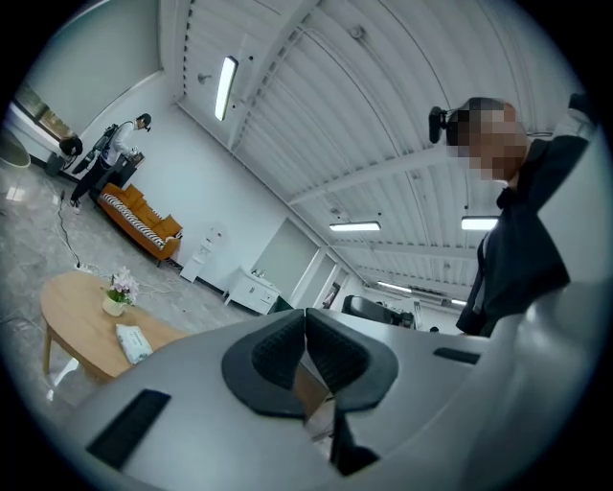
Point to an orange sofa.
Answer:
[138,216]

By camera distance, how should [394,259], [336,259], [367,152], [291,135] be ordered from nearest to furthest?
[367,152] → [291,135] → [394,259] → [336,259]

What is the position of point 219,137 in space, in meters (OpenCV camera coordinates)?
(-1.989, -2.430, 2.648)

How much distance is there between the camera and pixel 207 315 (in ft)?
5.993

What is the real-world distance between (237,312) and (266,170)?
3307 mm

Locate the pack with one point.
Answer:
[130,339]

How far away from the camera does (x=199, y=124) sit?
237.3cm

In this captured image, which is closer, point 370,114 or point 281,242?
point 370,114

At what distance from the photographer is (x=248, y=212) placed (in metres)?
3.370

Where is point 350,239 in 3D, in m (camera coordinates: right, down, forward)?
(1.298, -0.070, 4.065)

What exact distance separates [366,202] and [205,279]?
3745 millimetres

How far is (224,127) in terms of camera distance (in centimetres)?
247.7

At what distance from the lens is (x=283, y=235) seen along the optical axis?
3991 millimetres

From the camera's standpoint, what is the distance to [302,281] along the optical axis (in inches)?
174.54

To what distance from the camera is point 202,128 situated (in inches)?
99.58

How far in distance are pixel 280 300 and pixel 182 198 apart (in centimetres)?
331.7

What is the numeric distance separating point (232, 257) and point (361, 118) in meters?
3.522

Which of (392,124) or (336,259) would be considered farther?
(336,259)

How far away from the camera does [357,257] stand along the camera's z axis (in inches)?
191.38
